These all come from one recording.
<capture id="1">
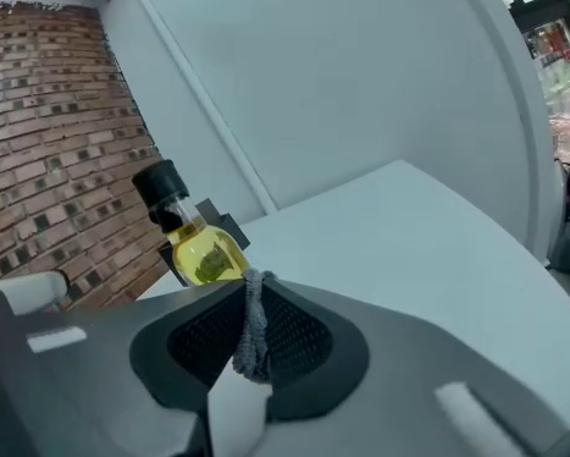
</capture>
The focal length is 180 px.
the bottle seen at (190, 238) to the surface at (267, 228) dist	40.9 centimetres.
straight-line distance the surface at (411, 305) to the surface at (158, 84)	96.3 centimetres.
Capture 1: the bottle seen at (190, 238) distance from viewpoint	11.4 centimetres.
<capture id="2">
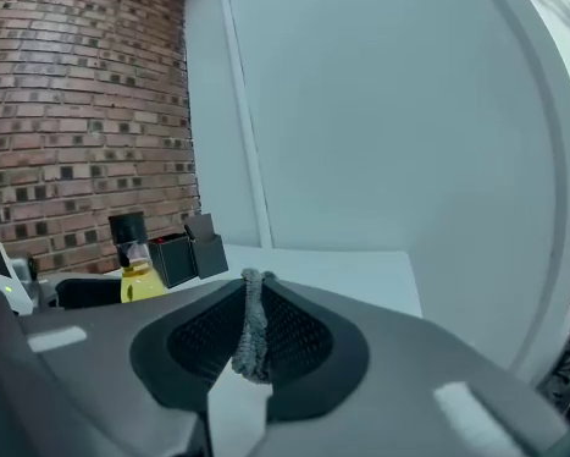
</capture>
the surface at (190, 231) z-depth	45.5 centimetres.
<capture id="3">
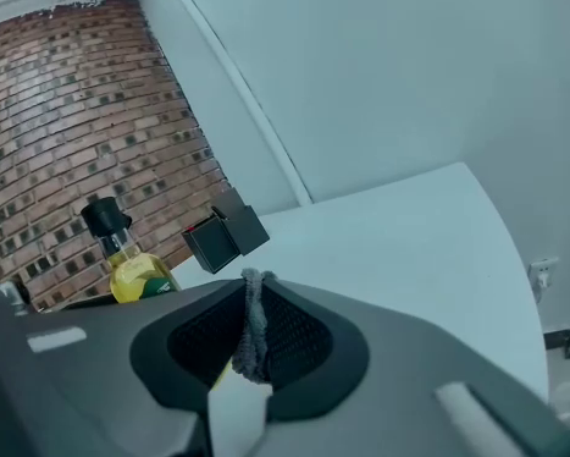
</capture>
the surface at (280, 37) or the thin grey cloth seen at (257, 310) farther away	The surface at (280, 37).
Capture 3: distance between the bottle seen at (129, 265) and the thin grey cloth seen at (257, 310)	10.8 centimetres.
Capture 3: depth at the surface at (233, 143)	65.3 centimetres.
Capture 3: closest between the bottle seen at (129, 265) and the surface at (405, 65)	The bottle seen at (129, 265).
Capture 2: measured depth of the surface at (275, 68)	45.4 centimetres.
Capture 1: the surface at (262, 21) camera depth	31.4 centimetres.
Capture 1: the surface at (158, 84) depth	49.2 centimetres.
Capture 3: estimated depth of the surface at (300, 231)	41.7 centimetres.
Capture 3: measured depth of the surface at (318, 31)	26.9 centimetres.
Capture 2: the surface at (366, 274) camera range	37.3 centimetres.
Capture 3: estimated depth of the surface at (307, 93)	38.7 centimetres.
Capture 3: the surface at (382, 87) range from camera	29.2 centimetres.
